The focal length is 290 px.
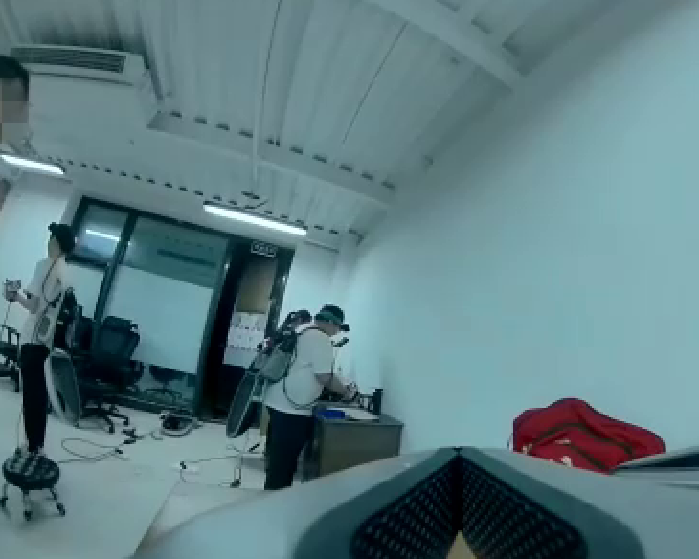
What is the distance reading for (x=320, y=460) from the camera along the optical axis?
1407mm

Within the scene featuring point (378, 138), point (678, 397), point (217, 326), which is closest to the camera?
point (678, 397)

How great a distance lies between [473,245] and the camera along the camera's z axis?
4.473 ft

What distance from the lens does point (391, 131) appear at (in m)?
2.238

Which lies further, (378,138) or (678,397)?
(378,138)

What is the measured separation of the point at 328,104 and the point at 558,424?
2.446 meters

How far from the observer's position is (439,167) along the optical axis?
6.710 feet

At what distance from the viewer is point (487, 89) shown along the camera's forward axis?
5.185ft

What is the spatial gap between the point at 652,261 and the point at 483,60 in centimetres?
136.6

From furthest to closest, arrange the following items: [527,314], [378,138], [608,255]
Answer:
[378,138], [527,314], [608,255]

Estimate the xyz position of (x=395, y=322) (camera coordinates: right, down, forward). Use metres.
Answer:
(0.319, 0.307, 2.048)

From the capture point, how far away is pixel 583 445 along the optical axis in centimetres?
41.2

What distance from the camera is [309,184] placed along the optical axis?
10.706 feet

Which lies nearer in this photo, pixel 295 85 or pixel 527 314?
pixel 527 314

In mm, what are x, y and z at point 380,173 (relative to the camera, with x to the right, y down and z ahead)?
(260, -1032, 2778)

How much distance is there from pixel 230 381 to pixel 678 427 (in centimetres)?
442.6

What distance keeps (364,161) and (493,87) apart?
1349 millimetres

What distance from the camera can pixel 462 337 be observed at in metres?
1.254

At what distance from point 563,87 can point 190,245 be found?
446.2cm

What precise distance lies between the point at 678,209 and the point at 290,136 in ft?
9.065

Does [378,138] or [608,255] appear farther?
[378,138]

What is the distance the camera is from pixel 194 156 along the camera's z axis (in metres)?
3.059

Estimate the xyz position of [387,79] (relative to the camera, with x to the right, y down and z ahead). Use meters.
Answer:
(0.179, -1.364, 1.808)
